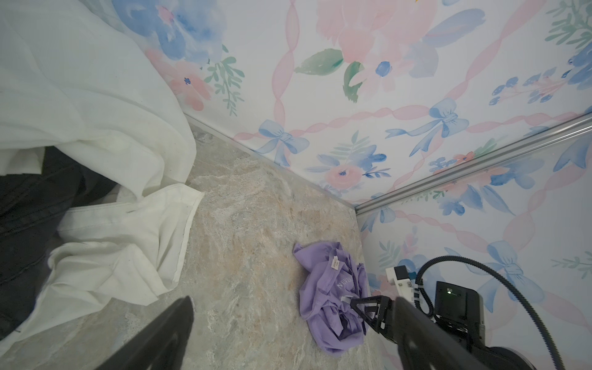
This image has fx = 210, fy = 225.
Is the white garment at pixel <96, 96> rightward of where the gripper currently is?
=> No
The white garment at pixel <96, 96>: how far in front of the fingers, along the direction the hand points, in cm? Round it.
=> Approximately 20cm
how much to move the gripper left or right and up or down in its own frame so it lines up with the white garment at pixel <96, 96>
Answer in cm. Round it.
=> Left: 22cm and up: 7cm
